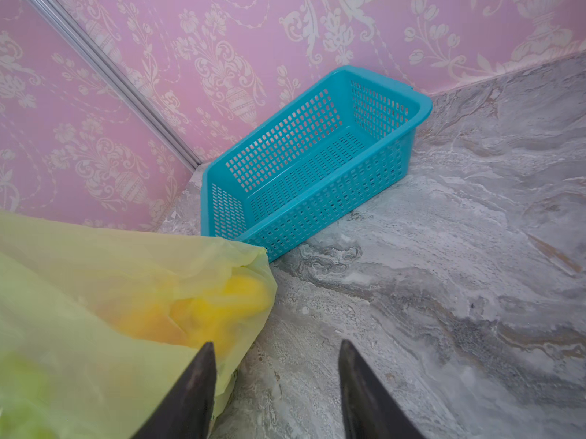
The z-distance from the camera to the spot at (387, 287) is 31.1 cm.
The z-distance from the camera to the spot at (126, 123) is 69.9 cm.
The z-distance from the camera to the spot at (349, 34) is 45.0 cm.
The z-distance from the camera to the spot at (322, 271) is 36.6 cm.
The z-distance from the camera to the spot at (200, 160) is 88.0 cm.
